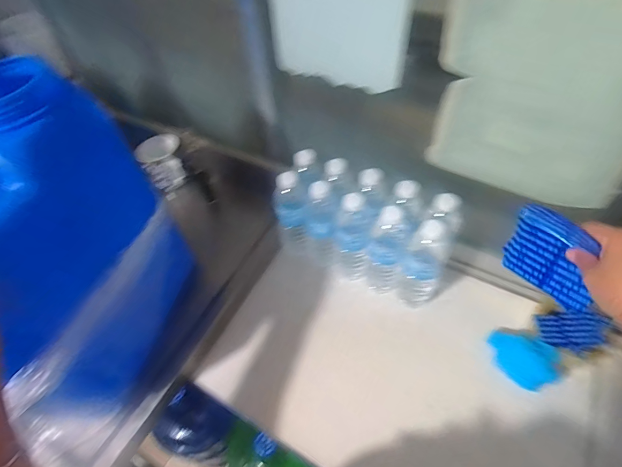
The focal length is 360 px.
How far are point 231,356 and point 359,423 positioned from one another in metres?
0.246

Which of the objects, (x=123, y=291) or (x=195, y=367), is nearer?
(x=123, y=291)

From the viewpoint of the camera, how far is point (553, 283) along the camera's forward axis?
452 mm

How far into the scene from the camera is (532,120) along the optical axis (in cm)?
46.0

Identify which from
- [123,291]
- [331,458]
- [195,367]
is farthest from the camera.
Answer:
[195,367]

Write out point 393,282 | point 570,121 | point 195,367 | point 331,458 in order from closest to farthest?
point 570,121 < point 331,458 < point 195,367 < point 393,282

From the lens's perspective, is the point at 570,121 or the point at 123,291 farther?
the point at 123,291

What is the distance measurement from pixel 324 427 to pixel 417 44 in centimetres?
61.0

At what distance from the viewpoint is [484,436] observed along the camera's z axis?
57.4cm

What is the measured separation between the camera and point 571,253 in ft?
1.351

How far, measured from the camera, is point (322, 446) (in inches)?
22.37

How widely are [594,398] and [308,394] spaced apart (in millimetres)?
443

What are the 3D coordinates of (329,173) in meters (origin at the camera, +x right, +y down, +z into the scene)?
(0.033, -0.110, 0.656)

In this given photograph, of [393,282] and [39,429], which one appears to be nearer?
[39,429]

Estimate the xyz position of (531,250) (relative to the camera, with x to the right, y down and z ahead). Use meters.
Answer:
(0.273, 0.020, 0.460)

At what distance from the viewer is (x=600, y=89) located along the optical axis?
406 mm

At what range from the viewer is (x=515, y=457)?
1.816 ft

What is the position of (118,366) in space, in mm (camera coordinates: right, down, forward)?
(-290, 200, 535)

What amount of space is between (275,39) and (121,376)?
58.2cm

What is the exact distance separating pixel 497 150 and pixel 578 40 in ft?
0.511

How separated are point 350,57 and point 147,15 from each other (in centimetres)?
73.3

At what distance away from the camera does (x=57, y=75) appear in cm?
39.1

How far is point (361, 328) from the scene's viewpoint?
66.6 cm
